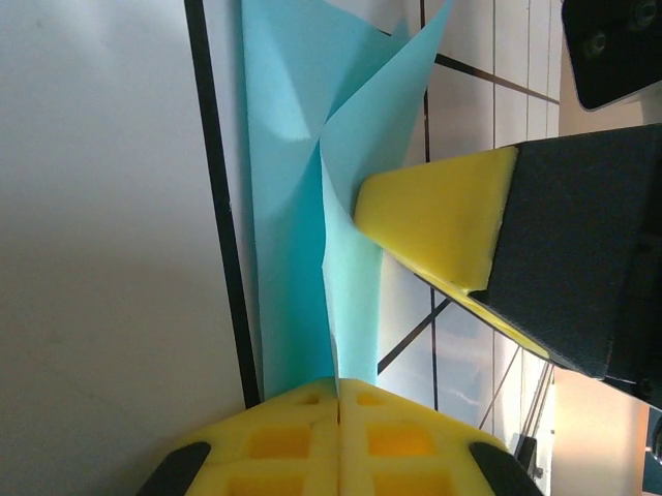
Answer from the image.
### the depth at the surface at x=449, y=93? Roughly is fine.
17cm.

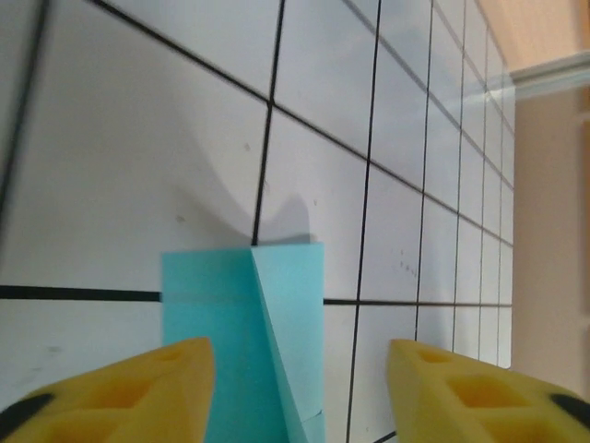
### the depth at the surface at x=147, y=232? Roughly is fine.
14cm.

